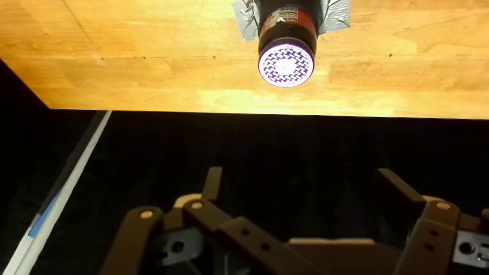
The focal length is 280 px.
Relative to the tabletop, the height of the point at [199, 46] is 0.000 meters.
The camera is 0.418 meters above the tabletop.
